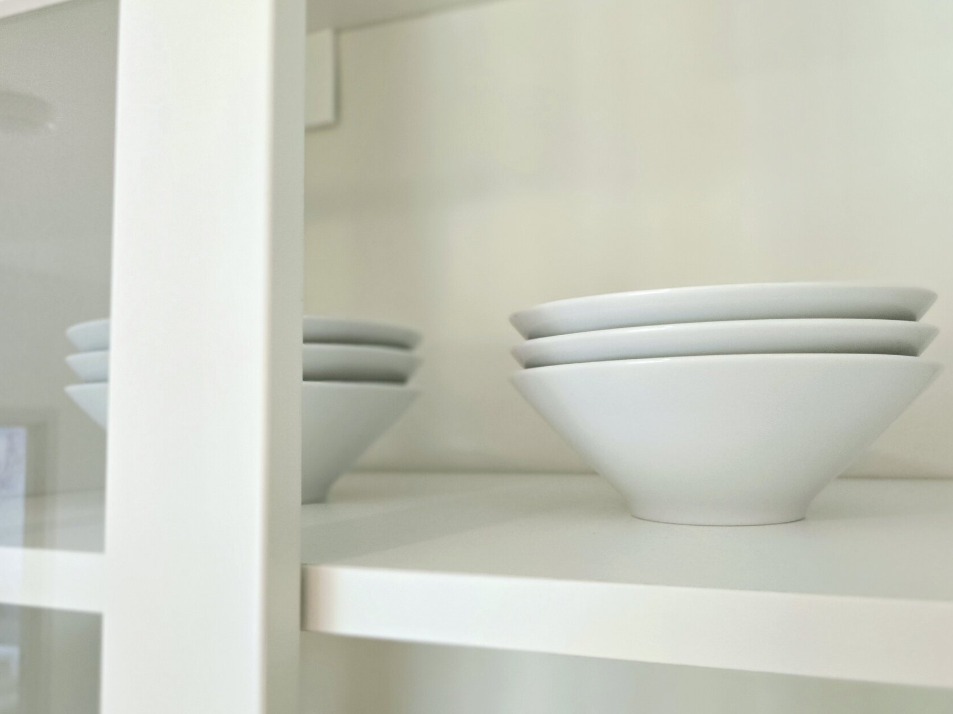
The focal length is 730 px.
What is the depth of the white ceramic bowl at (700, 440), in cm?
30.9
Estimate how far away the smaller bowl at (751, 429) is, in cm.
30.9
